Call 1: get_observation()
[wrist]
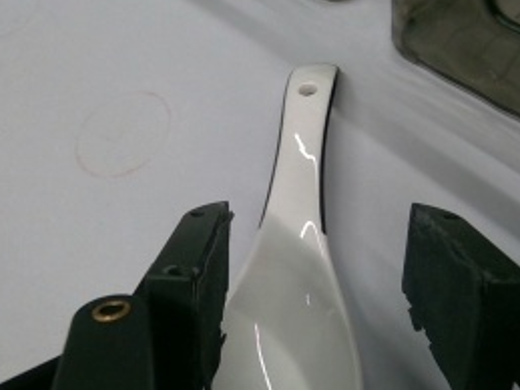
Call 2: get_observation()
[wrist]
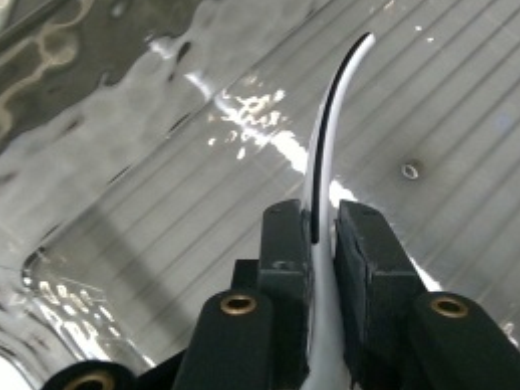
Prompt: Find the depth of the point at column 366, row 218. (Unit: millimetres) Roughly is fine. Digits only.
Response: 88

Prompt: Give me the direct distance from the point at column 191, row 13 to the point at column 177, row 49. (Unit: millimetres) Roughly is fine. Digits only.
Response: 12

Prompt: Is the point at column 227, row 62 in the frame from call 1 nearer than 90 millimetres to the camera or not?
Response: Nope.

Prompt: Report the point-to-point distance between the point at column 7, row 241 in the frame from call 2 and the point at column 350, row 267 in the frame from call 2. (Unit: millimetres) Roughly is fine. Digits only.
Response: 118

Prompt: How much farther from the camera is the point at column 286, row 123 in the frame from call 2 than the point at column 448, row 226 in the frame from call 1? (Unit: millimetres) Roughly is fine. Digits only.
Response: 89

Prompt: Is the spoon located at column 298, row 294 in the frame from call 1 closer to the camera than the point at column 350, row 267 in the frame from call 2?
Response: Nope.

